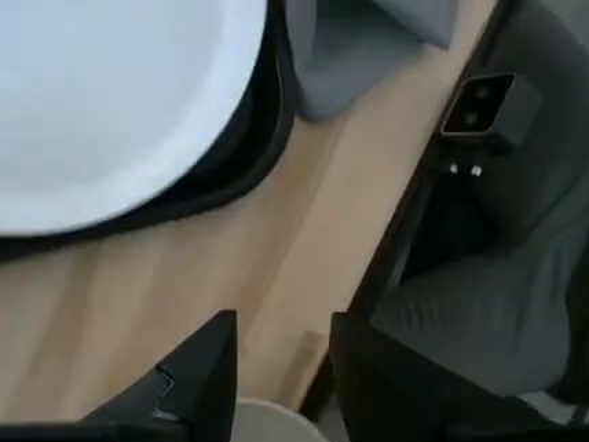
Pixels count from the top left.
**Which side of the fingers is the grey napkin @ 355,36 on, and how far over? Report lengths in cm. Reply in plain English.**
It comes to 6.7 cm to the right.

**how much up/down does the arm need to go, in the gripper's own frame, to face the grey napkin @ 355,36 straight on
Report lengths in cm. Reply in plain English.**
Approximately 9.1 cm up.

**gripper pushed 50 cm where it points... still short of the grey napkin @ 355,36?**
nope

